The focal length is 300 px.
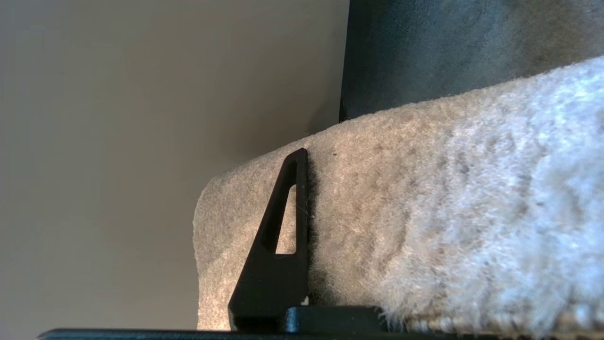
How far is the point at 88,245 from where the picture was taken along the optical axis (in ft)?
0.940

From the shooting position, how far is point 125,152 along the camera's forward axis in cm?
22.7

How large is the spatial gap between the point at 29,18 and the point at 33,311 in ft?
1.059

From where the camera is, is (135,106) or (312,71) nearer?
(135,106)

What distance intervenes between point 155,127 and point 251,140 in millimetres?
87

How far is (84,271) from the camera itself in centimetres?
31.4

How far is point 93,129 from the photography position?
0.659 feet

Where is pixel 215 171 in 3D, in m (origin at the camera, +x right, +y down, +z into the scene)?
(-0.084, -0.002, 0.295)

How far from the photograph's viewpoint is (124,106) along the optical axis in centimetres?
19.9

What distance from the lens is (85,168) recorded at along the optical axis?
0.221m

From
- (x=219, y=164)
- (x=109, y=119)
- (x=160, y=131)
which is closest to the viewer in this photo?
(x=109, y=119)

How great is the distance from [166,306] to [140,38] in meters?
0.439

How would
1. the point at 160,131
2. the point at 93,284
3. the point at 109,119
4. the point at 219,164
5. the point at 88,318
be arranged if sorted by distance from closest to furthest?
the point at 109,119 < the point at 160,131 < the point at 219,164 < the point at 93,284 < the point at 88,318

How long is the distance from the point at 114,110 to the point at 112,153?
0.131 feet

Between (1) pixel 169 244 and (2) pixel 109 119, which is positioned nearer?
(2) pixel 109 119

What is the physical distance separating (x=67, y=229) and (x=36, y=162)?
0.083m

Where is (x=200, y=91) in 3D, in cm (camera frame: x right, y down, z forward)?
(-7.4, -5.9, 21.9)

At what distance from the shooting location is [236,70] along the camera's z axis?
0.221m

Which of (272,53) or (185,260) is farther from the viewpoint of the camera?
(185,260)

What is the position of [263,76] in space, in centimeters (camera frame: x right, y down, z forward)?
(-3.1, -7.5, 23.7)

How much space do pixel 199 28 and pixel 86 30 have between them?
0.059m

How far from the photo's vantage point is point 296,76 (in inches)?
9.99

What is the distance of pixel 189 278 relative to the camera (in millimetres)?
447
